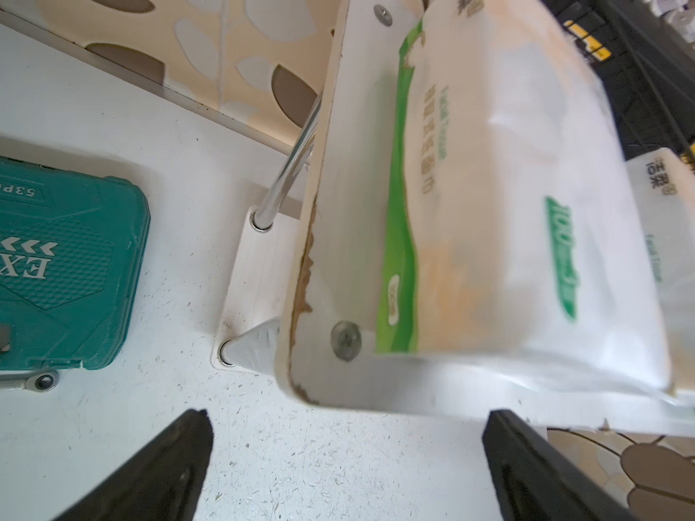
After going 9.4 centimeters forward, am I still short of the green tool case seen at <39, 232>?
yes

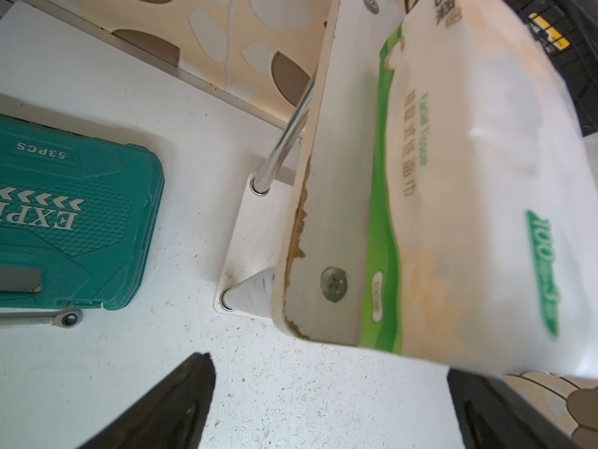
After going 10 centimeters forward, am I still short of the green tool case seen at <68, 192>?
yes

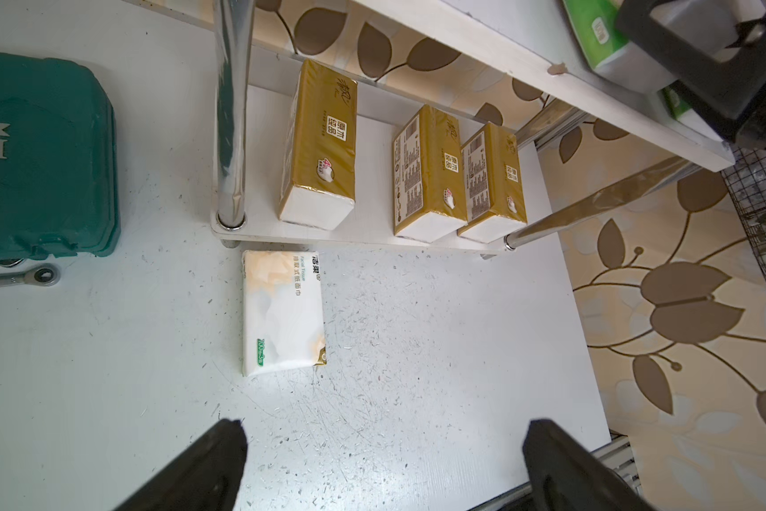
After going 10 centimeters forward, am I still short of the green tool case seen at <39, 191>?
yes

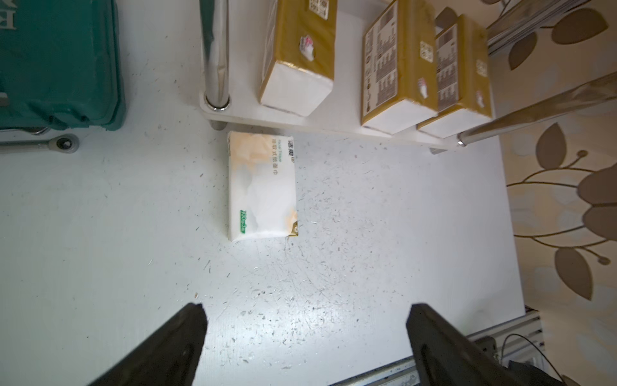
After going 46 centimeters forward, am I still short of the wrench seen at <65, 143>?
no

